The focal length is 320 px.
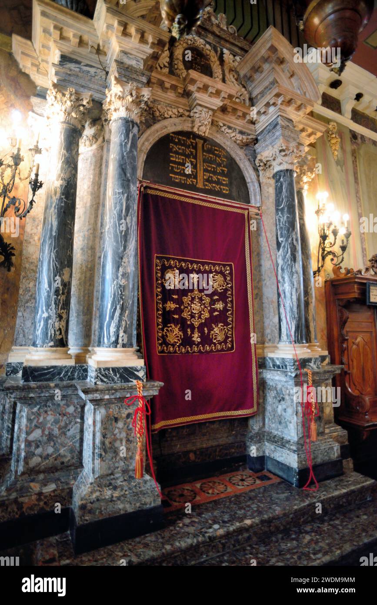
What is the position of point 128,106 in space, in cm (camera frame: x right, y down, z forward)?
(-52, -171, 277)

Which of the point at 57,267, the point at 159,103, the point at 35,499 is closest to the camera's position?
the point at 35,499

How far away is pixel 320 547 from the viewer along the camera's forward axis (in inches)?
88.7

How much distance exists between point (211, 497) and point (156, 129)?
3636 millimetres

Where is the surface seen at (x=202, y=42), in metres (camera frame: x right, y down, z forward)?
(0.17, -3.09, 3.76)

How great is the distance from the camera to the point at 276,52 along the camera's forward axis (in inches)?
139

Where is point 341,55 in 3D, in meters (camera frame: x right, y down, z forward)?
(0.95, -1.53, 1.96)

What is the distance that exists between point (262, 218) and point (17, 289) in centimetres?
279

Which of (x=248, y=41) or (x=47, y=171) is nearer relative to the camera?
(x=47, y=171)

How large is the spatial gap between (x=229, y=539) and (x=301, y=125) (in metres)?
4.33

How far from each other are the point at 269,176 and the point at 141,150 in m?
1.62

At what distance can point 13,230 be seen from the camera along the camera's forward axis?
2.84 m

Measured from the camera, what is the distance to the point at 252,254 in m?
3.76

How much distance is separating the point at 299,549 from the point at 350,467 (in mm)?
1676

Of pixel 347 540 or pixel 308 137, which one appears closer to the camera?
pixel 347 540

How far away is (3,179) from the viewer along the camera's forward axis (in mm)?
2801

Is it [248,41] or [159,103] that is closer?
[159,103]

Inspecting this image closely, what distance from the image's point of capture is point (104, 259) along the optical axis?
2.64 m

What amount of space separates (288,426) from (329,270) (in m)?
2.41

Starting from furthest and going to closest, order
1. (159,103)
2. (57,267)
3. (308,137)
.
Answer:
(308,137)
(159,103)
(57,267)

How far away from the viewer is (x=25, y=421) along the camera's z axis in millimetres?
2318

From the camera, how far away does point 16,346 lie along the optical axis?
8.93 ft

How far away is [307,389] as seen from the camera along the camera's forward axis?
3.15 m
